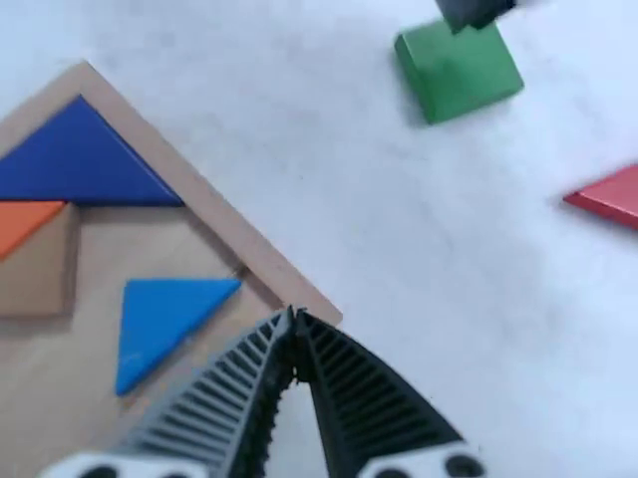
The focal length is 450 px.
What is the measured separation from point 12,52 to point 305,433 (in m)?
0.161

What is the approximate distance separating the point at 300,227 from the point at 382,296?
0.118ft

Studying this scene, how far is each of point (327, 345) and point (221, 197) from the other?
6.1 cm

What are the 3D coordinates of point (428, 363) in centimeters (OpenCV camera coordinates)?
(3.6, 4.1, 14.8)

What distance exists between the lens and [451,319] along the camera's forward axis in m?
0.151

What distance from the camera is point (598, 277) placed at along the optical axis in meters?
0.158

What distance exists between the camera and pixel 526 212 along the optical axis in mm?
160

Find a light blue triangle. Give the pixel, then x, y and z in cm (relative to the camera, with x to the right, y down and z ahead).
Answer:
[163,314], at (-4.7, 2.3, 13.7)

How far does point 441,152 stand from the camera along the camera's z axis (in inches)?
6.35

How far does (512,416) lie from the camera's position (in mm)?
147

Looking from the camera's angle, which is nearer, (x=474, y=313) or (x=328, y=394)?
(x=328, y=394)

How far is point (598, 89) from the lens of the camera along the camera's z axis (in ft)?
0.563

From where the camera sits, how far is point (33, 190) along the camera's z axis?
137 millimetres

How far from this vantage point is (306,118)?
6.27 inches

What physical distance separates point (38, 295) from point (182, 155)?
61 millimetres

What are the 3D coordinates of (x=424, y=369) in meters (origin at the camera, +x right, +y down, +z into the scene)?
(0.034, 0.043, 0.147)

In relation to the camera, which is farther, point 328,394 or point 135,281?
point 135,281
